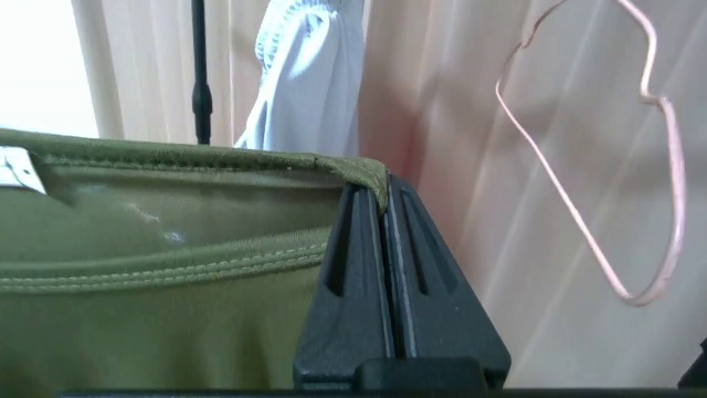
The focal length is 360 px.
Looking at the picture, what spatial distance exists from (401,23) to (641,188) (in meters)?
0.412

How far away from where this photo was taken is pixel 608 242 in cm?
51.5

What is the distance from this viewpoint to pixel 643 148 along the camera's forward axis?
18.09 inches

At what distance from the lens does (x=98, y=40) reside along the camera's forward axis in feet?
3.177

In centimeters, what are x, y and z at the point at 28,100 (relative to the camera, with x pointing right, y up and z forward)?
(-120.4, 37.5, 132.4)

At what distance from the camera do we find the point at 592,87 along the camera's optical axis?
1.528ft

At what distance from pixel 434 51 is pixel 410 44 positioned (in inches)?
1.67

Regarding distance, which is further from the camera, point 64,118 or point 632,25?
point 64,118

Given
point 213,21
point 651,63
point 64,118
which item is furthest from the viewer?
point 64,118

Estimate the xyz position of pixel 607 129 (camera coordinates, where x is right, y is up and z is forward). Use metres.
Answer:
(0.335, 0.094, 0.473)

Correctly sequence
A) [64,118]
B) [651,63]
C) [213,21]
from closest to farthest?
[651,63] < [213,21] < [64,118]

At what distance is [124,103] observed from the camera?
101.9 cm

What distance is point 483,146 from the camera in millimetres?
564

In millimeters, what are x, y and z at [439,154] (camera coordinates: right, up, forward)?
(145, 78, 606)

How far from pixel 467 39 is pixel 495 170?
7.90 inches

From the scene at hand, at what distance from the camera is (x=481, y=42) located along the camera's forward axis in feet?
1.680

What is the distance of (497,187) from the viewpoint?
22.61 inches

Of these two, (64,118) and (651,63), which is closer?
(651,63)

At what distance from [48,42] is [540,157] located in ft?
4.639

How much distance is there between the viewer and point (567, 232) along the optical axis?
21.26 inches

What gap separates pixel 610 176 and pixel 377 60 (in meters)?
0.387

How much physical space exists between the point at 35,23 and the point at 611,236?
62.31 inches

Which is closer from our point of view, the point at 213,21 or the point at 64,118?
the point at 213,21
